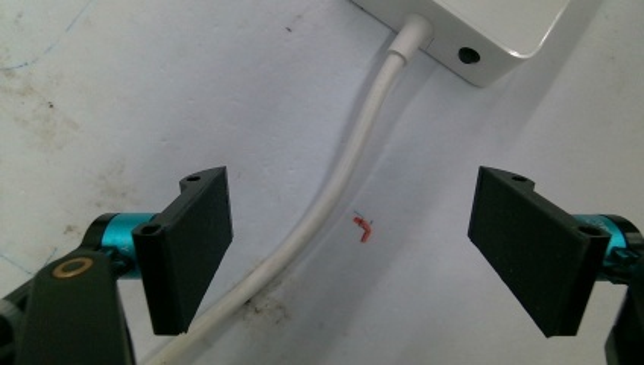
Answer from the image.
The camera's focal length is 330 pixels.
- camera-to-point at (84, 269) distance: 6.3 cm.
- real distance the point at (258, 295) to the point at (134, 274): 7.1 cm.
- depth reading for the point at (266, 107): 14.3 cm.
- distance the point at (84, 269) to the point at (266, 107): 9.7 cm.
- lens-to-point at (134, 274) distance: 7.4 cm.
